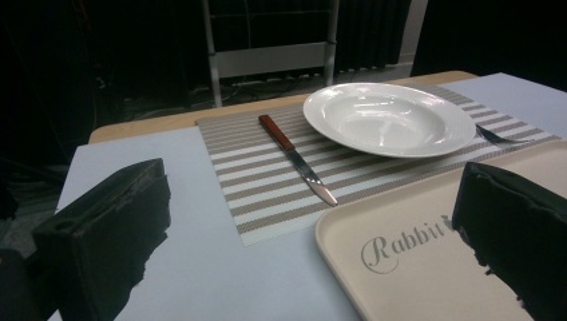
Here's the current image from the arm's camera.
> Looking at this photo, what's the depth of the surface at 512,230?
6.6 centimetres
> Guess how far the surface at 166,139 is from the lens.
39.1 centimetres
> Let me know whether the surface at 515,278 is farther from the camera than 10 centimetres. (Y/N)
N
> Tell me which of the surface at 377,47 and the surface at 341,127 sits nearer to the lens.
the surface at 341,127
